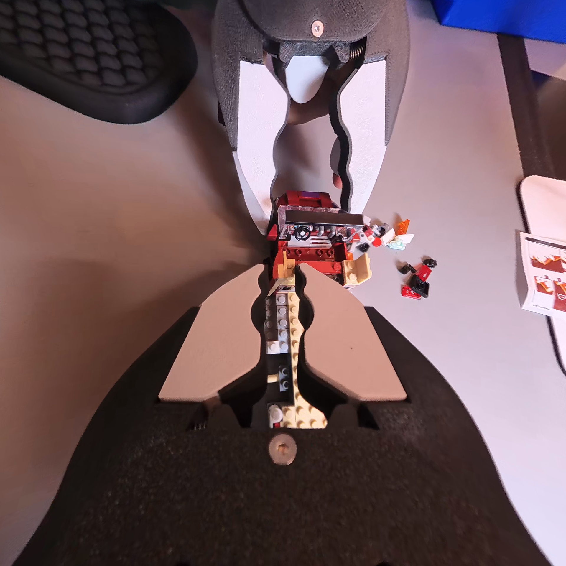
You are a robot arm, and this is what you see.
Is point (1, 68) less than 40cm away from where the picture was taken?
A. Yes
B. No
A
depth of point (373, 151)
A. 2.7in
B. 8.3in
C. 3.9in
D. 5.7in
D
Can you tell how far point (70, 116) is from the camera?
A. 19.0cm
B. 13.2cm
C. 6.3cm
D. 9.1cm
A
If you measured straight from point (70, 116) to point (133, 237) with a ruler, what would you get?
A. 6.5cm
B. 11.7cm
B
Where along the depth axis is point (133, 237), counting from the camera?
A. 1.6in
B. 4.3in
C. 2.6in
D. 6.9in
D
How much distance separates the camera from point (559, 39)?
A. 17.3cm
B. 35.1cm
B
